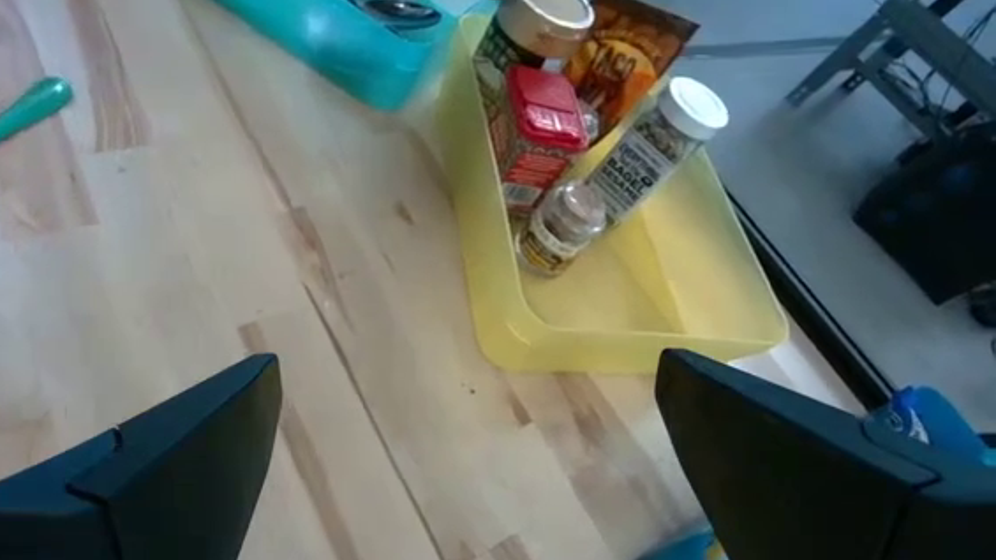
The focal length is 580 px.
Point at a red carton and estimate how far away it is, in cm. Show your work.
Pixel: (543, 122)
Endpoints: (525, 67), (549, 188)
Apparent size = sqrt((549 - 525)^2 + (188 - 67)^2) = 123 px
Physical size ≈ 7.7 cm
Distance = focal length * physical size / apparent size = 580 * 7.7 / 123 = 36.3 cm
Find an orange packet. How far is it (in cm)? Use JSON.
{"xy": [630, 46], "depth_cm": 40.6}
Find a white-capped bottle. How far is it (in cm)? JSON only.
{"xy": [646, 148], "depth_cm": 38.7}
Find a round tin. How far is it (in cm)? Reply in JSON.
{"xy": [543, 14], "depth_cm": 34.8}
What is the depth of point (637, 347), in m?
0.330
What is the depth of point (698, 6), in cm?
285.6
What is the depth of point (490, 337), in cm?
32.9
